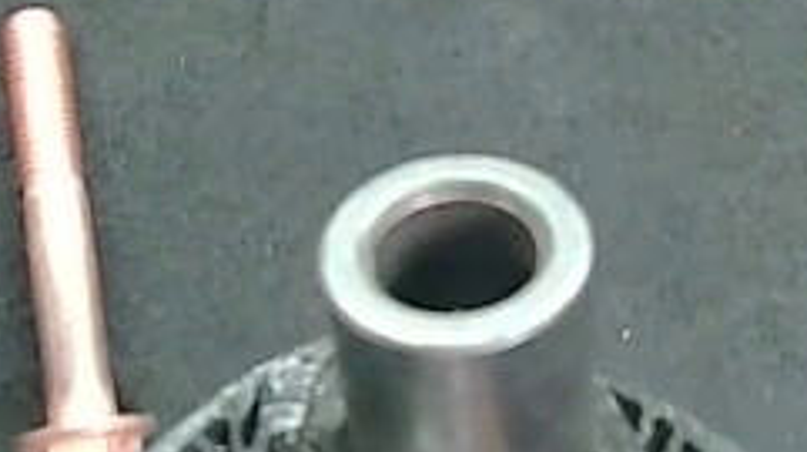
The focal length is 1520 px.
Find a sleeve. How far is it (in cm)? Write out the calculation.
Location: (463, 396)
Edges: (346, 400), (594, 400)
Apparent size = 594 − 346 = 248 px
Physical size ≈ 1.8 cm
Depth = focal length × physical size / apparent size = 1520 × 1.8 / 248 = 11.0 cm
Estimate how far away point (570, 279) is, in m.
0.106
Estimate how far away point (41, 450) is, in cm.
22.8
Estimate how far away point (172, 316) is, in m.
0.242
